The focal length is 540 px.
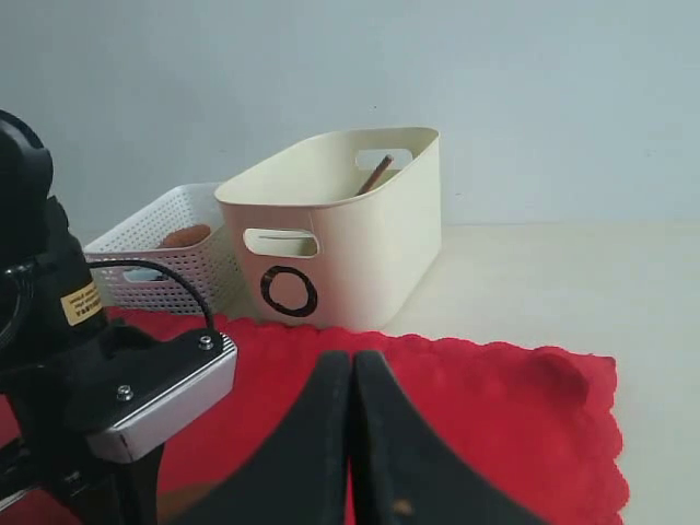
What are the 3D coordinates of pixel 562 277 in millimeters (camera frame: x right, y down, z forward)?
(215, 36, 545)

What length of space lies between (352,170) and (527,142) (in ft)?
0.67

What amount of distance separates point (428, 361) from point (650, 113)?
0.38m

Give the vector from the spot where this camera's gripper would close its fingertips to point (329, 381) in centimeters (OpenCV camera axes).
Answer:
(-0.3, -0.6, -2.1)

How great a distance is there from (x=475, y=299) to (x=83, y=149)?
1.942 ft

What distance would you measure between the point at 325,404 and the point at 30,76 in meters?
0.82

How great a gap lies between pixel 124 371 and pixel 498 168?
0.52 meters

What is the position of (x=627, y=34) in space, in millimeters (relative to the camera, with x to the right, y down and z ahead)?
(279, -208, 546)

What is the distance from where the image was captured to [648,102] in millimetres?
572

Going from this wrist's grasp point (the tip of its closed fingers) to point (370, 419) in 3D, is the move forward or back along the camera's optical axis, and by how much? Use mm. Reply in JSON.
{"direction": "back", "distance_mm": 34}

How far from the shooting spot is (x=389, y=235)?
0.46m

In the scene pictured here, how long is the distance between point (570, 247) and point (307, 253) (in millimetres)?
306

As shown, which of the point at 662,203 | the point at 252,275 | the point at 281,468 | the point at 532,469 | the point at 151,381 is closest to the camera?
the point at 281,468

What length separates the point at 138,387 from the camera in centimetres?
21.0

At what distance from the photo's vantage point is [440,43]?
0.59m

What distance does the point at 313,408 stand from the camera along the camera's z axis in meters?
0.09

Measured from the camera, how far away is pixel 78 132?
0.77m

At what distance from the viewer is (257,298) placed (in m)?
0.50

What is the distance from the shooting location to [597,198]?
0.63 metres

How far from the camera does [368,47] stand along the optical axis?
614 millimetres

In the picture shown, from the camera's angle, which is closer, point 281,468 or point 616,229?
point 281,468

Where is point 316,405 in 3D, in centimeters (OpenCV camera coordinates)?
(-0.5, 2.7, 9.0)

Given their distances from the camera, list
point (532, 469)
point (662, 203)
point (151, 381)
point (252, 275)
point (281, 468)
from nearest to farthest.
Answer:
point (281, 468) → point (151, 381) → point (532, 469) → point (252, 275) → point (662, 203)

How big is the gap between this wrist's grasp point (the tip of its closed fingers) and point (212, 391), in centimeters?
12.7

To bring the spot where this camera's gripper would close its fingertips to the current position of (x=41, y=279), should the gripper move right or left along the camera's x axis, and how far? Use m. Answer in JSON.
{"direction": "left", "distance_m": 0.122}

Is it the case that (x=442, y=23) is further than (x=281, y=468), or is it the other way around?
(x=442, y=23)

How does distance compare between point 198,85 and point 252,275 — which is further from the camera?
point 198,85
